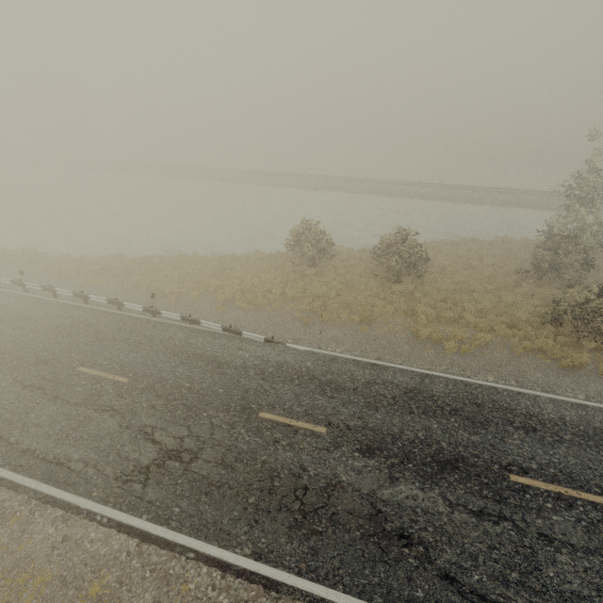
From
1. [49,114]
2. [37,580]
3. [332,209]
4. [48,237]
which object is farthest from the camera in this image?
[49,114]

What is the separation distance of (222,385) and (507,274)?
61.0ft

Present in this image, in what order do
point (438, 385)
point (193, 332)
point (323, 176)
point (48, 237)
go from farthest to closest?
1. point (323, 176)
2. point (48, 237)
3. point (193, 332)
4. point (438, 385)

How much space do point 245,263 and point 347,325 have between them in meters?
8.64

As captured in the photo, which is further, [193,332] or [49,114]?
[49,114]

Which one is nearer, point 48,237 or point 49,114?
point 48,237

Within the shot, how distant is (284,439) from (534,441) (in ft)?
25.1

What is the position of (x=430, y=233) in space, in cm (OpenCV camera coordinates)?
(1086, -577, 2545)

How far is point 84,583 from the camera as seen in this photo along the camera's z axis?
6621 mm

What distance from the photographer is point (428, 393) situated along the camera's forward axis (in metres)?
10.8

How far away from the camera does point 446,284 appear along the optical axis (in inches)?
675

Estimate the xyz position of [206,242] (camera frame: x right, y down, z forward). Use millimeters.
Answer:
(-7464, -4642, 23766)

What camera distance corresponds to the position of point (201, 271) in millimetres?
18469

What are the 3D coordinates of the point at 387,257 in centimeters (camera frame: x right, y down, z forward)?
(474, -241, 1656)

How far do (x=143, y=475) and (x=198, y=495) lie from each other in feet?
5.64

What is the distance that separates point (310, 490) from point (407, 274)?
13.1 m
